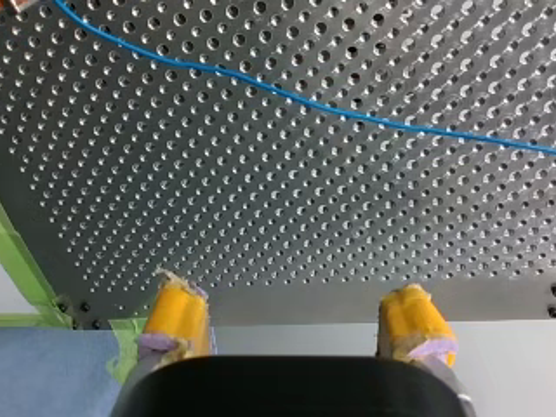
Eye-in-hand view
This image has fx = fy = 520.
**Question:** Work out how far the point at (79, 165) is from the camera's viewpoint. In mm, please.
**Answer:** 481 mm

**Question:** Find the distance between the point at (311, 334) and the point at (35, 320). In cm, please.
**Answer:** 39.4 cm

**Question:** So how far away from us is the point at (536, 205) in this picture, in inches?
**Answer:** 17.3 in

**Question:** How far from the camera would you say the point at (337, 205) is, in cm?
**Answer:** 46.8 cm

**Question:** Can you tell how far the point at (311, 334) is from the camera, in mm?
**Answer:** 816 mm

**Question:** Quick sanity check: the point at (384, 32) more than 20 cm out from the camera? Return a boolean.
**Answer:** true

